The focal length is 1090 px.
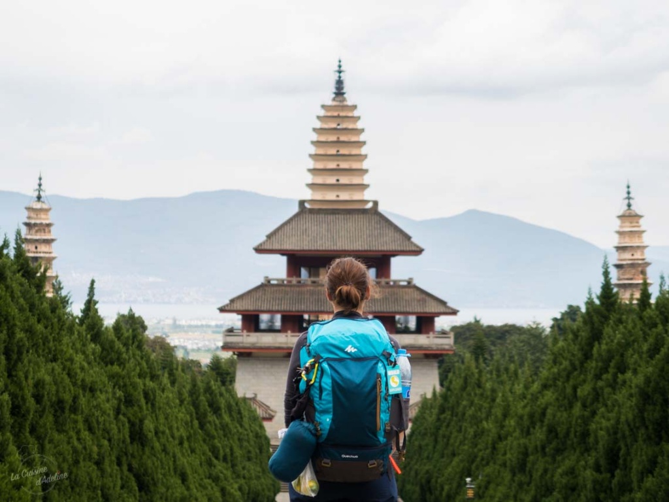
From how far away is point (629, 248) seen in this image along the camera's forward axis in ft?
245

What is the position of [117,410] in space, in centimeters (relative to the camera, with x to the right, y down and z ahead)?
(-255, 188, 1288)

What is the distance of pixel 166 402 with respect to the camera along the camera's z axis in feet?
54.0

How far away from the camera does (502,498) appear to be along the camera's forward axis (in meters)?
16.1

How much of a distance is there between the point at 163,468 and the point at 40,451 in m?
4.14

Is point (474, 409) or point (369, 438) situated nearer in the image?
point (369, 438)

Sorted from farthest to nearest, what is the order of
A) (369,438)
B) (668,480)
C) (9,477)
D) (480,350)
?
(480,350) > (668,480) > (9,477) > (369,438)

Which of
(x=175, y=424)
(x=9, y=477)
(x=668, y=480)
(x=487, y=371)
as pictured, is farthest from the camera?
(x=487, y=371)

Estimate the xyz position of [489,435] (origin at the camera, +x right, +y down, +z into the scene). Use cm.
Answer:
(275, 329, 1950)

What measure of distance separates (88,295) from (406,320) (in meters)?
34.0

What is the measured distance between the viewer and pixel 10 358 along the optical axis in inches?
381

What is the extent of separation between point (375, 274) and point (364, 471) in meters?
47.1

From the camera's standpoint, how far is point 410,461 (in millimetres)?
29953

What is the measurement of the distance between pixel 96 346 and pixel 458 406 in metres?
13.1

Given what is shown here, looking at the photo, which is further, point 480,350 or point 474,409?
point 480,350

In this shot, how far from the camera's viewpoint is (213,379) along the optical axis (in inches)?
930

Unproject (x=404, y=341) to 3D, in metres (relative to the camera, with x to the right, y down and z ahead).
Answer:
(3.08, 3.96, 47.94)

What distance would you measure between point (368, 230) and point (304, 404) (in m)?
45.0

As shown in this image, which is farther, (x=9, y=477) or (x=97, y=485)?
(x=97, y=485)

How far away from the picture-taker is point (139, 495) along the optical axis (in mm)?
12492

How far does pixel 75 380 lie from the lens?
11.1 m

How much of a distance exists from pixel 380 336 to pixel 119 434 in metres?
6.21

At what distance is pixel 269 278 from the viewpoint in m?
49.4
